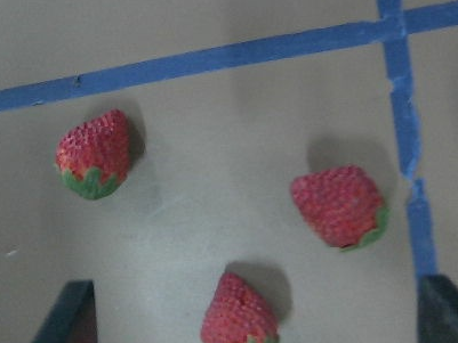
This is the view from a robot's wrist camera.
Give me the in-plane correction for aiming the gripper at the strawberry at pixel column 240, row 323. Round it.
The sideways and vertical offset from the gripper's axis to the strawberry at pixel column 240, row 323 is 0 centimetres to the left and 4 centimetres down.

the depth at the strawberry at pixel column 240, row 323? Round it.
The camera is separated from the strawberry at pixel column 240, row 323 by 21 centimetres.

